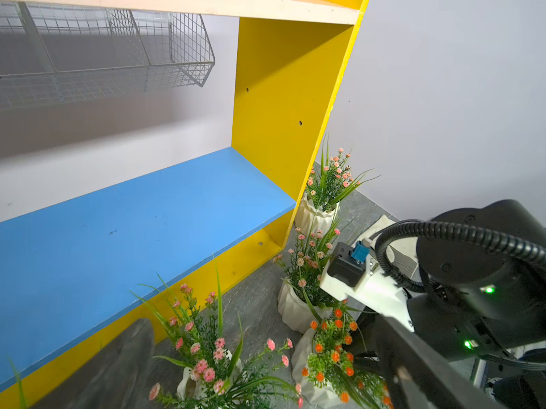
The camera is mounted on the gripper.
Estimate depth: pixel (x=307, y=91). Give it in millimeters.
321 mm.
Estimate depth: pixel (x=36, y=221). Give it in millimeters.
294 mm.
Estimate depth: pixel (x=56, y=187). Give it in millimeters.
464 mm.
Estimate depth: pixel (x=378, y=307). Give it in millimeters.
230 mm.
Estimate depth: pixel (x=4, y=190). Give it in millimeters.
404 mm.
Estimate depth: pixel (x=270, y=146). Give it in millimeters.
412 mm.
